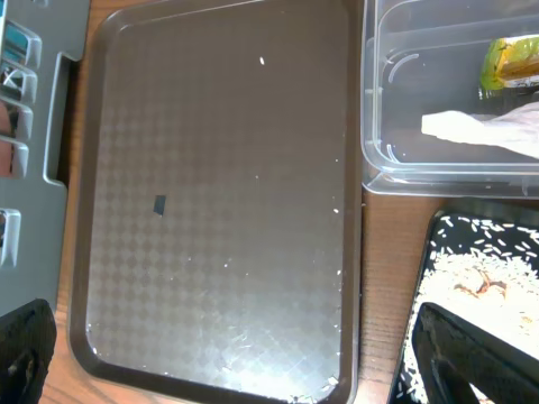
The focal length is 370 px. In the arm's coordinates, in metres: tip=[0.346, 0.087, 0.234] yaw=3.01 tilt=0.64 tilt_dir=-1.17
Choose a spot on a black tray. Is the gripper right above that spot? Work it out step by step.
Black tray: pixel (435, 258)
Where the gripper would land: (327, 271)
Error right in the image ≈ 0.083 m
Error up in the image ≈ 0.012 m
Image right, in the arm's axes = (cos(yaw), sin(yaw)) = (cos(3.01), sin(3.01)) = (-0.991, 0.131)
Image up, in the arm's axes = (-sin(yaw), cos(yaw)) = (-0.131, -0.991)
Move = error right * image right + error up * image up = 0.083 * (-0.991, 0.131) + 0.012 * (-0.131, -0.991) = (-0.084, -0.001) m
Target = tip + move = (0.346, 0.087) + (-0.084, -0.001) = (0.262, 0.086) m
Distance to move = sqrt((-0.084)^2 + (-0.001)^2) = 0.084 m
Lined up (within 0.02 m)? 0.084 >= 0.02, so no
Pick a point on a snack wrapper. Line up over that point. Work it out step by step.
Snack wrapper: pixel (536, 58)
Where the gripper would land: (327, 271)
Error right in the image ≈ 0.149 m
Error up in the image ≈ 0.154 m
Image right, in the arm's axes = (cos(yaw), sin(yaw)) = (cos(3.01), sin(3.01)) = (-0.991, 0.131)
Image up, in the arm's axes = (-sin(yaw), cos(yaw)) = (-0.131, -0.991)
Move = error right * image right + error up * image up = 0.149 * (-0.991, 0.131) + 0.154 * (-0.131, -0.991) = (-0.168, -0.133) m
Target = tip + move = (0.346, 0.087) + (-0.168, -0.133) = (0.178, -0.046) m
Distance to move = sqrt((-0.168)^2 + (-0.133)^2) = 0.214 m
Lined up already (within 0.02 m)? 0.214 >= 0.02, so no
